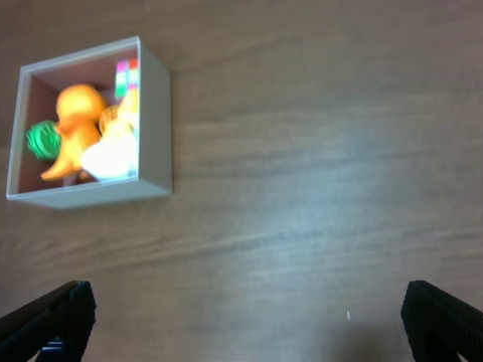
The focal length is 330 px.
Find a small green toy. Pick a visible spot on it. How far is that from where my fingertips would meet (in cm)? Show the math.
Where the fingertips would meet: at (242, 299), depth ≈ 9.5 cm
Small green toy: at (43, 137), depth ≈ 45.2 cm
Forward = object depth − fingertip depth = 45.2 − 9.5 = 35.7 cm
Right of the fingertips ≈ -27.8 cm
Down from the fingertips ≈ -9.4 cm
Total distance = √(forward² + right² + down²) = √(35.7² + (-27.8)² + (-9.4)²) = 46.2 cm
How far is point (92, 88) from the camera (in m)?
0.481
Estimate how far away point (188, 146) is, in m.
0.469
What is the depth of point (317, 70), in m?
0.446
